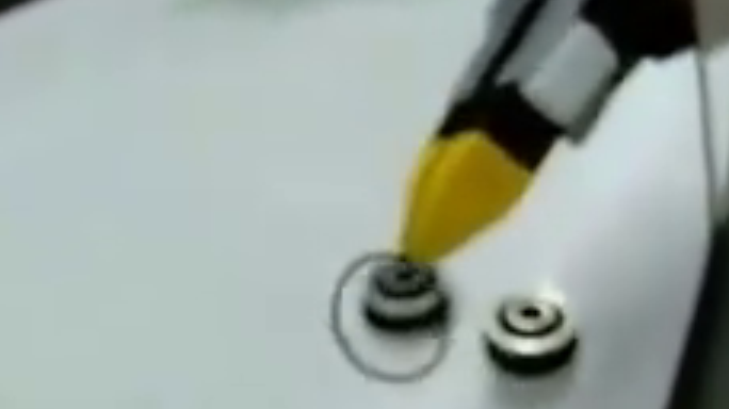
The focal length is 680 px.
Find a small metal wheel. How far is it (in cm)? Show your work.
Pixel: (529, 340)
Edges: (484, 337), (577, 337)
Size in pixels = 577 - 484 = 93 px
Real size ~ 4.0 cm
Distance = focal length * real size / size in pixels = 680 * 4.0 / 93 = 29.2 cm
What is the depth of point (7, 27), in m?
0.985
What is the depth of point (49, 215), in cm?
43.4
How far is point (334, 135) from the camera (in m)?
0.503
